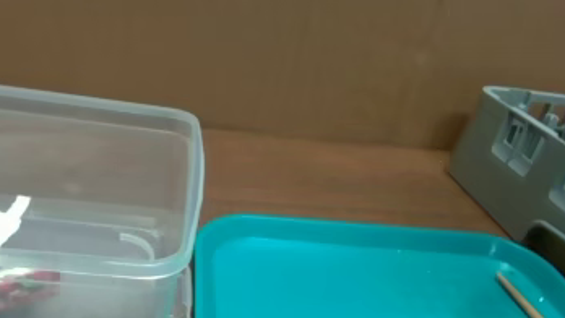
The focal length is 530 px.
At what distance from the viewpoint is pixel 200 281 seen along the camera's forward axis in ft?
1.162

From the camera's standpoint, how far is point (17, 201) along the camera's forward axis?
38.2 centimetres

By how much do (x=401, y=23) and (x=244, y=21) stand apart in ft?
0.579

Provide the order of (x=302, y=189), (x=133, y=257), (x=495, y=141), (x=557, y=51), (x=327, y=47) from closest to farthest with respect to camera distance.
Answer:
(x=133, y=257)
(x=302, y=189)
(x=495, y=141)
(x=327, y=47)
(x=557, y=51)

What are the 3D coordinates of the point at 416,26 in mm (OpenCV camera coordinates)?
(148, -147, 618)

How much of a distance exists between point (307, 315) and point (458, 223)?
23.7 cm

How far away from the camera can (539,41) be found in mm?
655

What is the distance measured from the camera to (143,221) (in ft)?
1.320

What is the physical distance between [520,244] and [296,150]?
0.819ft

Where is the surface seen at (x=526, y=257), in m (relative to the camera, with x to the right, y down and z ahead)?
(0.209, 0.085, 0.462)

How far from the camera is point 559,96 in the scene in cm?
64.3

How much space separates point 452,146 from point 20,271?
23.26 inches

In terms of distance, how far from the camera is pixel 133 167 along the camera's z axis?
15.23 inches

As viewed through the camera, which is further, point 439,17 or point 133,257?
point 439,17

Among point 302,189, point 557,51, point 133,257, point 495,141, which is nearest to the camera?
point 133,257

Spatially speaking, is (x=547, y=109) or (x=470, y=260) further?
(x=547, y=109)

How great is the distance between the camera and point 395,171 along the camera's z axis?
0.611 metres

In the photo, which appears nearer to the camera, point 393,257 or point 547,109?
point 393,257

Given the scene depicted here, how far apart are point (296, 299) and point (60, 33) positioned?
0.379 metres

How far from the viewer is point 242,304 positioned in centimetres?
35.5

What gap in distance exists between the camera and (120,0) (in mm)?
545

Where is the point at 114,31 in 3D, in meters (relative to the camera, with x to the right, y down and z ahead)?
(-0.178, -0.134, 0.557)

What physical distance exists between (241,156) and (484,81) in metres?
0.316
